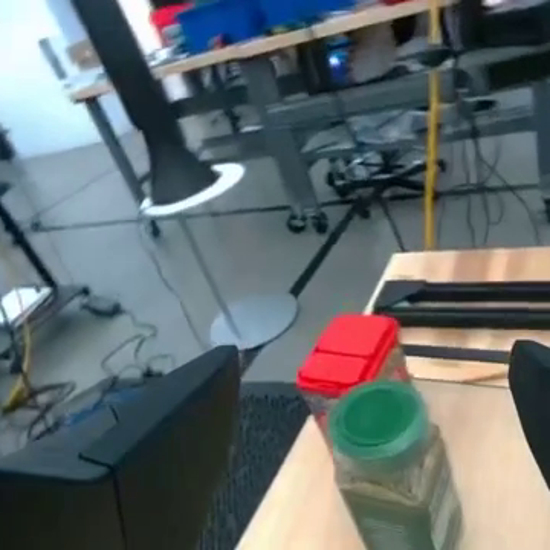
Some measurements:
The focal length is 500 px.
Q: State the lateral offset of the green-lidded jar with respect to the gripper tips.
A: right: 15 mm
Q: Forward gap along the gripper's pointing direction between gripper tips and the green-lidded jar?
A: 71 mm
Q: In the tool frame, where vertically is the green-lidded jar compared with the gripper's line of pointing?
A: down: 97 mm
